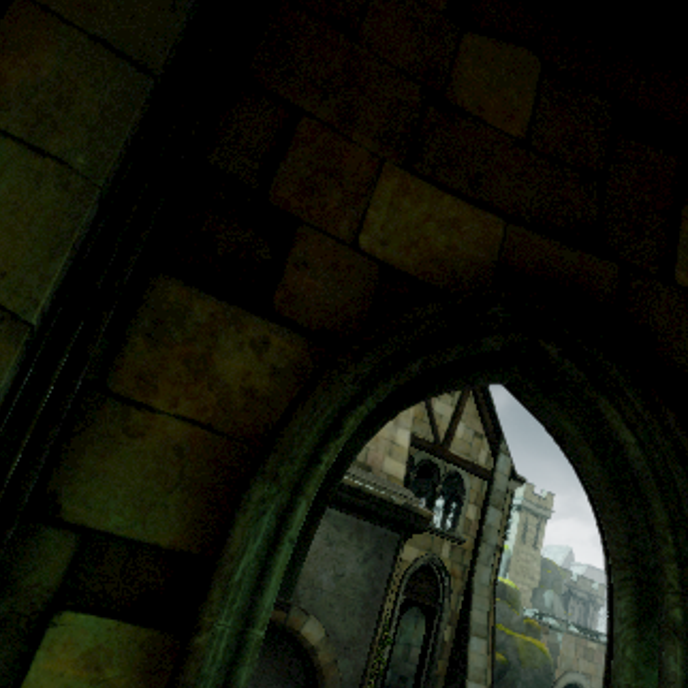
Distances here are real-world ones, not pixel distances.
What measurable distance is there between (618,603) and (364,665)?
12064mm

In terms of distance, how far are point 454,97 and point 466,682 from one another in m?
17.5

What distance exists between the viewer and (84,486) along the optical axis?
6.37 feet

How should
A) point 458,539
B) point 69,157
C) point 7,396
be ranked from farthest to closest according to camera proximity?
point 458,539, point 69,157, point 7,396

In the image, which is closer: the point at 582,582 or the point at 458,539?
the point at 458,539

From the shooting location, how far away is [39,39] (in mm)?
1725

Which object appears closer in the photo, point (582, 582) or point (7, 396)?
point (7, 396)

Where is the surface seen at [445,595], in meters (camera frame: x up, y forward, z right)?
(-6.90, 18.22, 2.83)

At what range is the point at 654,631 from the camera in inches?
93.0

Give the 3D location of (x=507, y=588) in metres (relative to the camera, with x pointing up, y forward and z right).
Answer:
(-14.59, 39.26, 9.81)

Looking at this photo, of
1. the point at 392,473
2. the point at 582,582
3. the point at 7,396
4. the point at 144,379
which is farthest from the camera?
the point at 582,582

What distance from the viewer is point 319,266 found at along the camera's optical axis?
2400 mm

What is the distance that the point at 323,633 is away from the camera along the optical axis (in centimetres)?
1291

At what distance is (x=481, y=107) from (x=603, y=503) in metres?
1.70

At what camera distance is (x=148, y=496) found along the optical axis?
6.57 ft

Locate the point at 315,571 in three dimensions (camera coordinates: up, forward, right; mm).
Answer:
(-4415, 13097, -511)

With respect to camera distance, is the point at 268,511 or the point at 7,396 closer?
the point at 7,396

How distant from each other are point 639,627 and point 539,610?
199 ft

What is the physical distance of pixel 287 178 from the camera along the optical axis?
243cm

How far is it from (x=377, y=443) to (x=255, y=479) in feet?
42.8

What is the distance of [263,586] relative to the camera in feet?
6.73

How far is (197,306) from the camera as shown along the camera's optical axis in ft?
7.21

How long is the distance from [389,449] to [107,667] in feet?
44.1
